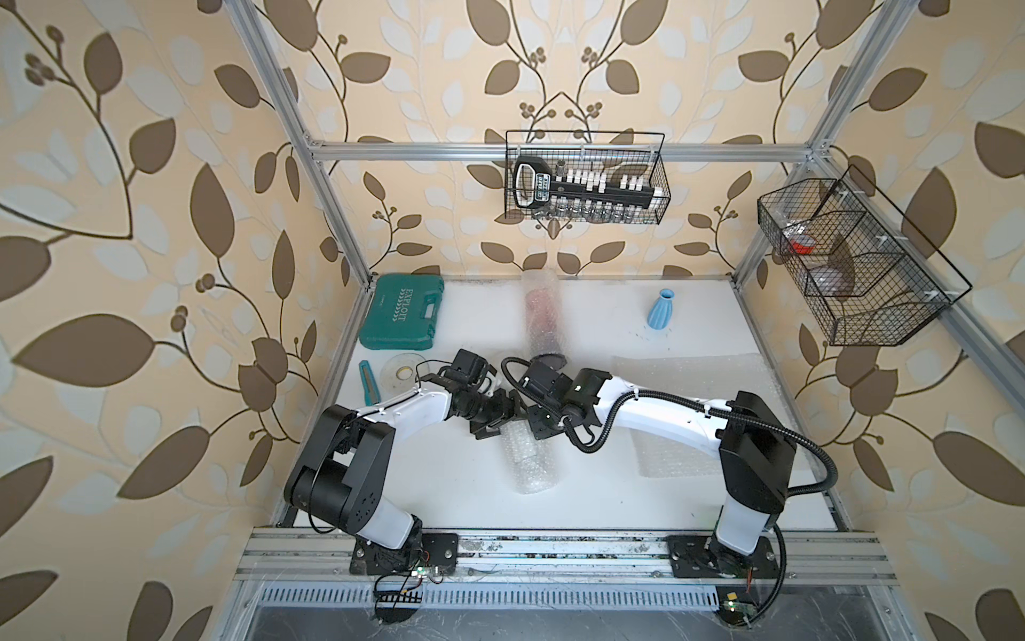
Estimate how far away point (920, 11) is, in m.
0.700
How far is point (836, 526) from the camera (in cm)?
79.0
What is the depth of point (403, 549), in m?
0.643
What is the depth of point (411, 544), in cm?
66.1
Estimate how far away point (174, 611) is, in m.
0.615
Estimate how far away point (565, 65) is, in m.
0.808
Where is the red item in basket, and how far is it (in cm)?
(794, 247), 82.7 cm
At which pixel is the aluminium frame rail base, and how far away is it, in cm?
(504, 585), 72.6 cm
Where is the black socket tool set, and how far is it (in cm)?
(579, 193), 84.6 cm
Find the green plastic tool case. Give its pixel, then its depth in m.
(402, 311), 1.083 m
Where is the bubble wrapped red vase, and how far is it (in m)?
(543, 294), 1.059 m
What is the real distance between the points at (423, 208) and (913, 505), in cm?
122.2
